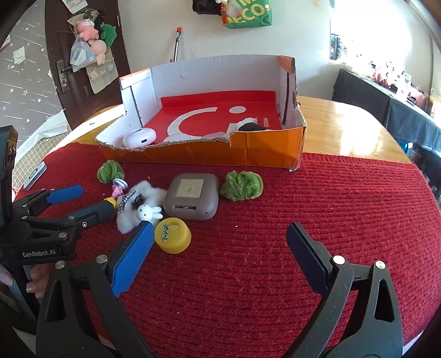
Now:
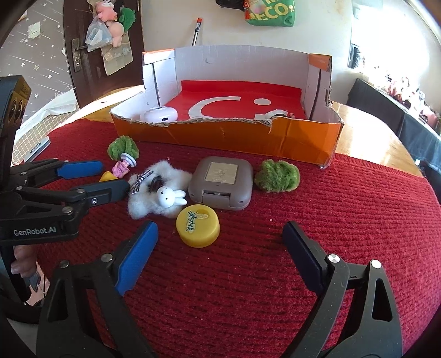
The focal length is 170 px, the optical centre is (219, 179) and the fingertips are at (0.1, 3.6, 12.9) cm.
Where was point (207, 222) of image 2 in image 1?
[178, 232]
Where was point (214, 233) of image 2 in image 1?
[183, 241]
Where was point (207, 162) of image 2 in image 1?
[178, 180]
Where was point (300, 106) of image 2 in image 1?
[274, 109]
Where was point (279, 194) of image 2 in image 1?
[245, 202]
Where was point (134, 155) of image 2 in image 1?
[120, 177]
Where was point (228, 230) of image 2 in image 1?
[198, 238]
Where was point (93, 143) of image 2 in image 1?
[85, 167]
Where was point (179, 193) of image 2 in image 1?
[156, 209]
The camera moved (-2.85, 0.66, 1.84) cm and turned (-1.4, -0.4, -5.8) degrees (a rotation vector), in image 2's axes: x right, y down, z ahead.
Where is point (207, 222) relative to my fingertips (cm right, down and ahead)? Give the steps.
Same point in image 1: (178, 232)
Lens distortion: too large to triangulate
Depth by eye: about 11.2 cm
Right of the camera = (x - centre x) * depth / focal length = (207 - 219) * 11.2 / 170 = -0.8 cm
Down from the camera = (y - centre y) * depth / focal length = (222 - 179) * 11.2 / 170 = 2.8 cm
Offset = (right, down, depth) - fingertips = (-0.8, 2.8, 11.2) - (0.1, 3.6, 12.9) = (-0.9, -0.8, -1.7) cm
Between the fingers? maybe
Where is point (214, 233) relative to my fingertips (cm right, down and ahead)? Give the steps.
Same point in image 1: (183, 241)
Lens distortion: small
Corrected for the turn = (183, 241) rotated by (1.4, 0.4, 5.8) degrees = (179, 232)
Disparity in x = 179 - 214 = -35 px
Pixels from centre = 179 - 219 = -40 px
Depth = (focal length * move right - pixels from centre * move ahead) / disparity = (170 * (-2.85) - (-40) * 1.84) / (-35) = (-484.5 - (-73.6)) / (-35) = -410.9 / (-35) = 11.7 cm
Right of the camera: about -0.4 cm
Down from the camera: about 3.9 cm
Offset = (right, down, depth) - fingertips = (-0.4, 3.9, 11.7) - (0.1, 3.6, 12.9) = (-0.5, 0.3, -1.2) cm
Between the fingers? yes
